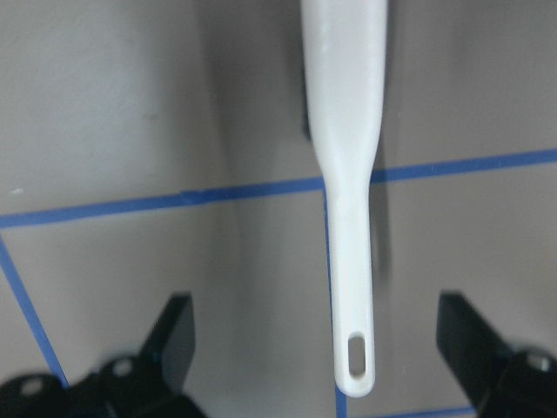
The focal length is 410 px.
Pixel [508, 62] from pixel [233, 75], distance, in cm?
About 16.0 centimetres.
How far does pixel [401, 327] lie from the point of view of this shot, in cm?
About 31.6 centimetres.
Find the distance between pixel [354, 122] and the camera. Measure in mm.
About 194 millimetres.
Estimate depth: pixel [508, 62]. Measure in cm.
About 23.7 centimetres.
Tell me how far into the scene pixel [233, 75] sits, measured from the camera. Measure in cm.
About 23.1 centimetres.
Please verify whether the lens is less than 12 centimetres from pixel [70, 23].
No.
